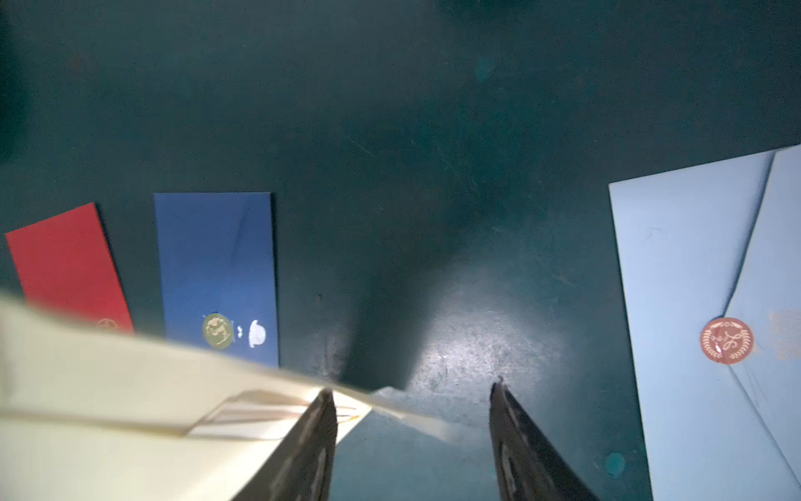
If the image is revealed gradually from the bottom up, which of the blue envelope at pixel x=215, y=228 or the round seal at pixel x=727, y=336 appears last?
the blue envelope
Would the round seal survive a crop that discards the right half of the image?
no
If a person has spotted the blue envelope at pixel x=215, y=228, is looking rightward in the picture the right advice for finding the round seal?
yes
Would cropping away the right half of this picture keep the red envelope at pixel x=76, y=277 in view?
yes
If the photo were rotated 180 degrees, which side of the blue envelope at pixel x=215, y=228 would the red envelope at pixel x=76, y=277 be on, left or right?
right
